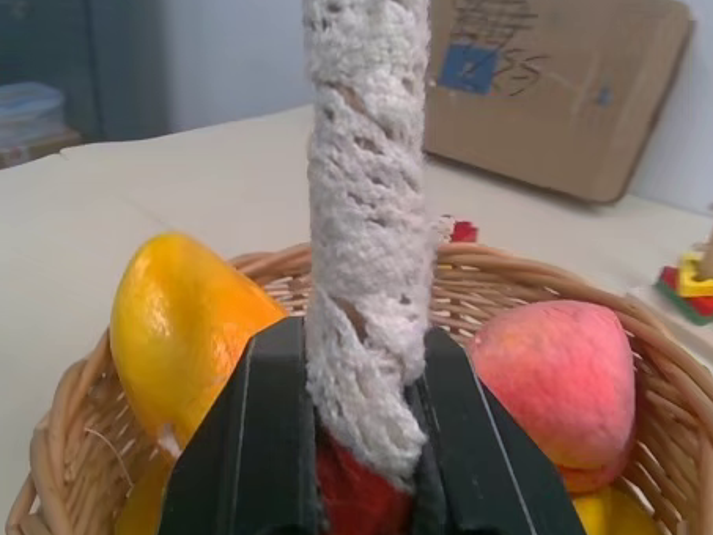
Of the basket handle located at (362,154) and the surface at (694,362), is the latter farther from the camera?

Yes

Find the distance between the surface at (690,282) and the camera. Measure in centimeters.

42.8 cm

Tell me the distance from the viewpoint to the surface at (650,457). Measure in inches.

8.7 in

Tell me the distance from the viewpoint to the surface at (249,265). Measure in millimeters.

251 mm

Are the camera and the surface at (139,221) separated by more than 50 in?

No

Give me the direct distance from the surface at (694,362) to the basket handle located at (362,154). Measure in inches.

7.3 in

